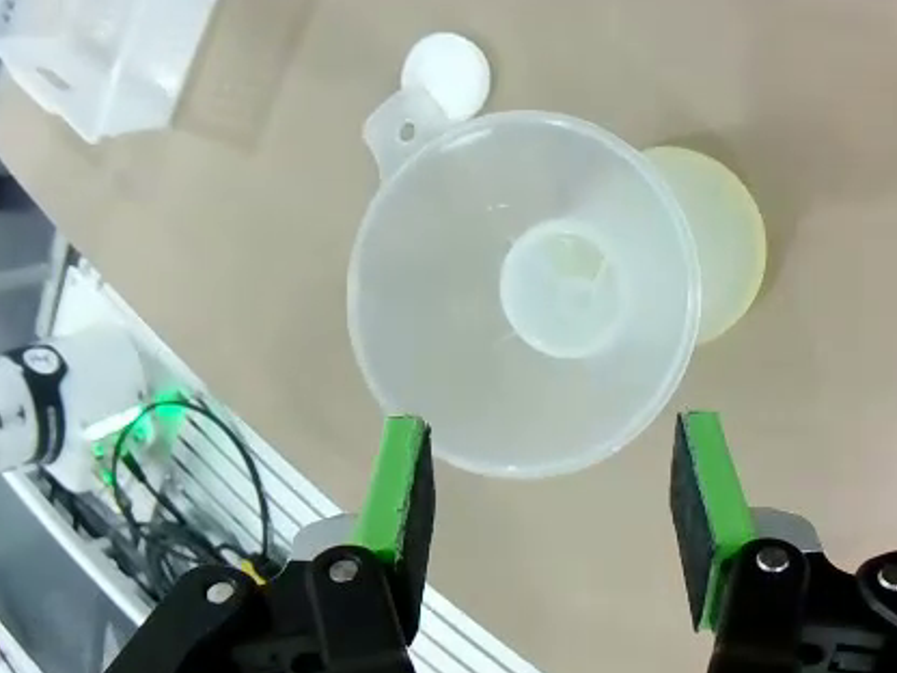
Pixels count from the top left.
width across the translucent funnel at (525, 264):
10 cm
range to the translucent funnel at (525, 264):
26 cm
